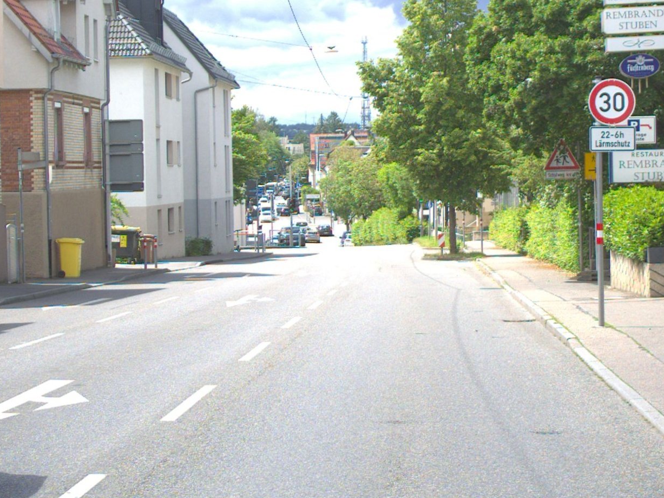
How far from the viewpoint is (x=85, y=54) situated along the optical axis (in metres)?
51.5

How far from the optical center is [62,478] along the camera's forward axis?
11545 millimetres

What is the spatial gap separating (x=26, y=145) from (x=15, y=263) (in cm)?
660

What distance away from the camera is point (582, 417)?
1494 cm

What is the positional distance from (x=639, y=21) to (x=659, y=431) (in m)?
19.0

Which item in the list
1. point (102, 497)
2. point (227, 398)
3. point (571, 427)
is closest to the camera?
point (102, 497)

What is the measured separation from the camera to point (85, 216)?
5282cm

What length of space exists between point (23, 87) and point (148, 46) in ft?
72.1

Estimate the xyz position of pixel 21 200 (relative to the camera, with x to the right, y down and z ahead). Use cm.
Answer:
(-836, -131, 4976)

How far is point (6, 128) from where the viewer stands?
43841 mm

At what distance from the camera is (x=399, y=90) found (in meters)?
72.4

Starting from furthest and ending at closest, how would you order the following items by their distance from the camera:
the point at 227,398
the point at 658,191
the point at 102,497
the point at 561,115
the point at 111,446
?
the point at 561,115
the point at 658,191
the point at 227,398
the point at 111,446
the point at 102,497

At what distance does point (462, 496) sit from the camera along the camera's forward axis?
10718mm

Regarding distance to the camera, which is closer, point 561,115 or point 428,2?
point 561,115

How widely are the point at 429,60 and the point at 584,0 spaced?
31.1m

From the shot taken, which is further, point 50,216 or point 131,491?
point 50,216

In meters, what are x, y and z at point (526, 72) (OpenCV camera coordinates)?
(4.26, -3.83, 40.67)

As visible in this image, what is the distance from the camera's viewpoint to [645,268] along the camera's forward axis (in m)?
34.7

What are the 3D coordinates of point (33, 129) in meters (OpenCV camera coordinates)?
(-8.02, -3.19, 49.69)

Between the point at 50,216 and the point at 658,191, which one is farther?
the point at 50,216

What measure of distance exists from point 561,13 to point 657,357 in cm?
2146

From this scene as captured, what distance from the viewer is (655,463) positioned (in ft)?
39.8

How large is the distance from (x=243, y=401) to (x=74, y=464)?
13.4 ft
